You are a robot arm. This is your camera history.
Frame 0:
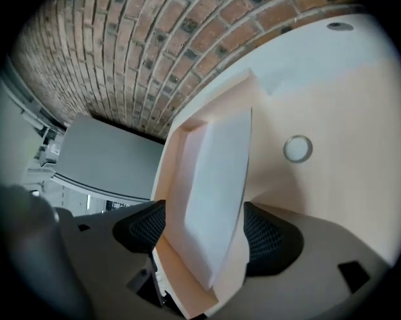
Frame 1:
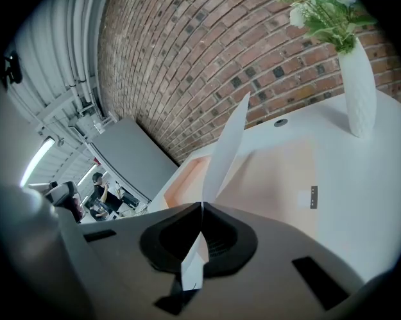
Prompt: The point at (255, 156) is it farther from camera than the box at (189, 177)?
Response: no

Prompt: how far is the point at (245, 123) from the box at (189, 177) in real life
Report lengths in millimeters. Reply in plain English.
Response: Roughly 419 millimetres.

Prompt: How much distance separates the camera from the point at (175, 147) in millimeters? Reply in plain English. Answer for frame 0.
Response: Approximately 217 millimetres.

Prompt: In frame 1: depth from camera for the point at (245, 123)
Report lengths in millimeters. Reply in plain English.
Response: Looks like 480 millimetres.

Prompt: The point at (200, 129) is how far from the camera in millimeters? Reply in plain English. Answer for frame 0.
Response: Looks like 224 millimetres.

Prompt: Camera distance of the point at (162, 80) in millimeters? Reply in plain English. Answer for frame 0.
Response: Maybe 315 millimetres.

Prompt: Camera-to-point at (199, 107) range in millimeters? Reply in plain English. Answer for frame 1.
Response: 551 millimetres or so.

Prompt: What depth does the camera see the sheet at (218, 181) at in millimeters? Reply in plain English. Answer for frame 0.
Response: 146 millimetres or so.

